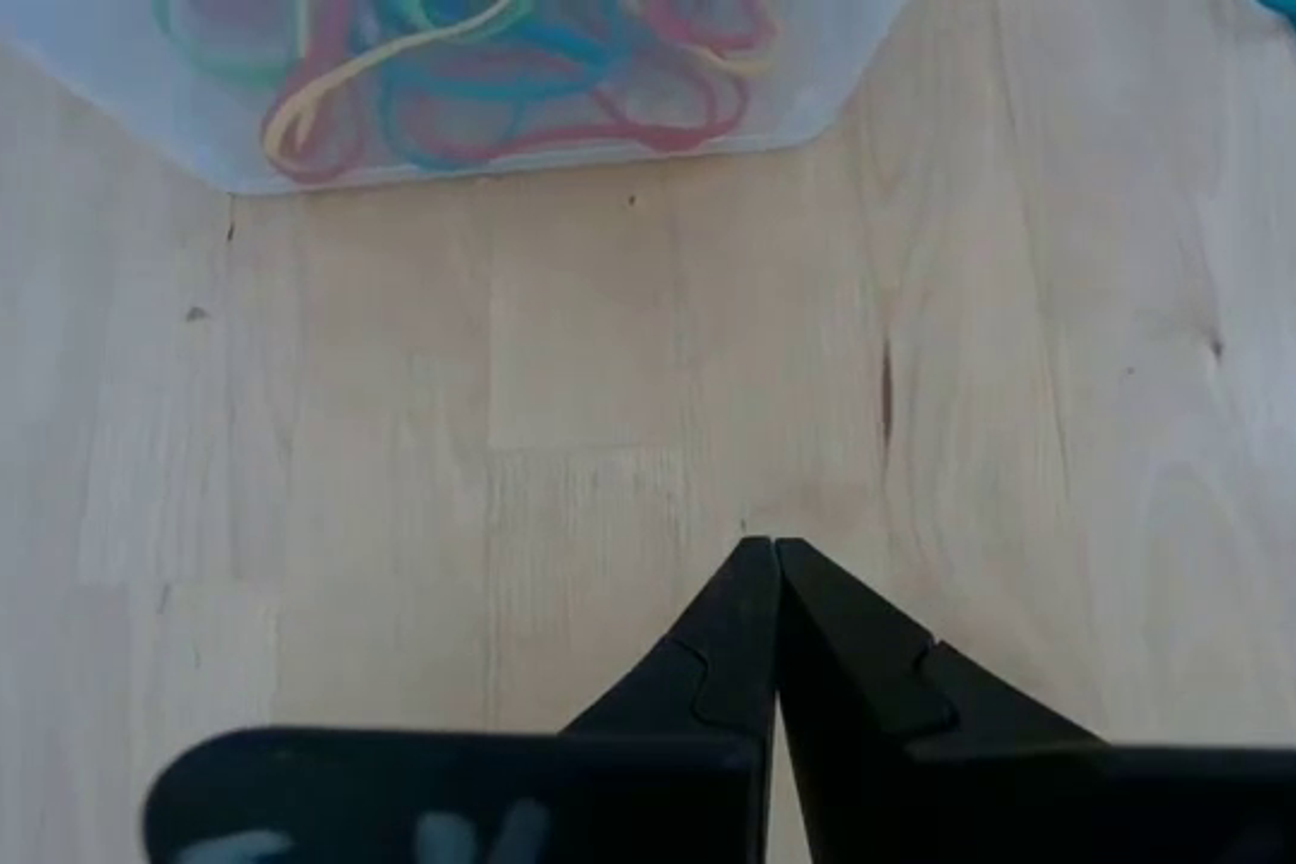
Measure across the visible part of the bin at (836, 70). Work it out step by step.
Real size ≈ 16.8 cm
Edges: (82, 97), (848, 97)
Size in the image = 848 − 82 = 766 px
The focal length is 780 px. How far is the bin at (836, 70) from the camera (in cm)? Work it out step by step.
Depth = focal length × real size / size in the image = 780 × 16.8 / 766 = 17.1 cm
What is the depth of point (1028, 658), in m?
0.177
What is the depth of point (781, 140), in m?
0.204
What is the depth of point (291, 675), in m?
0.170
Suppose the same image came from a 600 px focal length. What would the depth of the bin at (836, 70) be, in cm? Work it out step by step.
Depth = focal length × real size / size in the image = 600 × 16.8 / 766 = 13.2 cm
